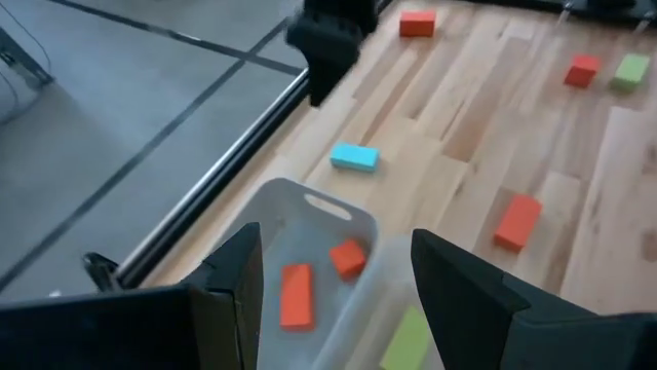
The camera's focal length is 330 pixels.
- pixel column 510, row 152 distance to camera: 0.427 meters
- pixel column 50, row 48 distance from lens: 2.653 meters
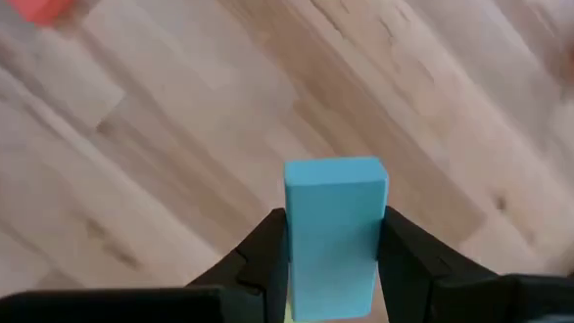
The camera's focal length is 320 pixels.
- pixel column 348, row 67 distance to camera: 0.219 meters
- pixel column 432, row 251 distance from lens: 0.071 meters
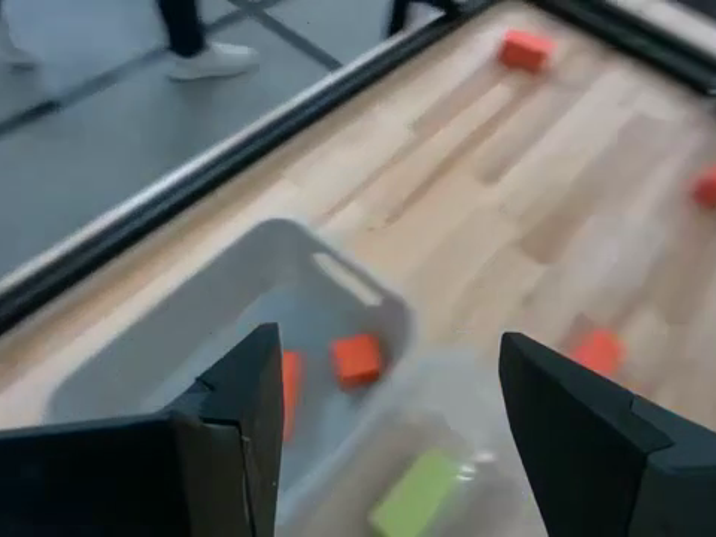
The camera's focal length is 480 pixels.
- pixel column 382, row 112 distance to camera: 0.530 meters
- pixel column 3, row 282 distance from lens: 0.383 meters
